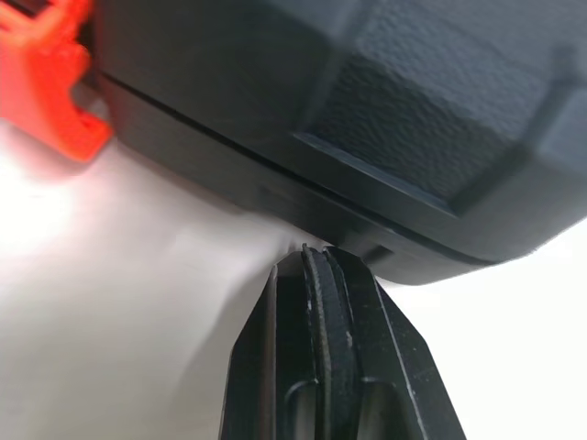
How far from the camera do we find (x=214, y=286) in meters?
0.095

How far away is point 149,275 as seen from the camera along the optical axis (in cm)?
9.2

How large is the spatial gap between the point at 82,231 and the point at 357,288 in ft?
0.231

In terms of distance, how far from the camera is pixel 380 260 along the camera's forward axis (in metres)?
0.090

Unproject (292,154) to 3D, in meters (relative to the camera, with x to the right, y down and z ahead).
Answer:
(0.000, -0.012, 0.066)

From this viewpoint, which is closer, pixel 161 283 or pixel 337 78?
pixel 337 78

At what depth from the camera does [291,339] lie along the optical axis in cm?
5.8

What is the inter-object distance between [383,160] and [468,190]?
1.6 centimetres

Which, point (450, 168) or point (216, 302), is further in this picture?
point (216, 302)

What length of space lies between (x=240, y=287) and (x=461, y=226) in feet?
0.186

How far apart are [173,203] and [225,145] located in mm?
34

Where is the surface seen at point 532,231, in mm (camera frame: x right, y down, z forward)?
(44, 2, 66)

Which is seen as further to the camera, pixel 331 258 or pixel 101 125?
pixel 101 125

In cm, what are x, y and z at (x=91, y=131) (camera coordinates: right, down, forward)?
(-4.8, -2.1, 8.5)

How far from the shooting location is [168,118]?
7.2 centimetres

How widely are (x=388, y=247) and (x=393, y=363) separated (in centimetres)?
3.2

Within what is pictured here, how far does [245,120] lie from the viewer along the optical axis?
0.064m

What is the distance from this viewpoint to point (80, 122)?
8.0 centimetres

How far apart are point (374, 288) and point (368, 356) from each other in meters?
0.013

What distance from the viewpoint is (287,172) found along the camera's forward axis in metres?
0.074

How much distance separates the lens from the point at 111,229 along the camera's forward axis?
92 mm
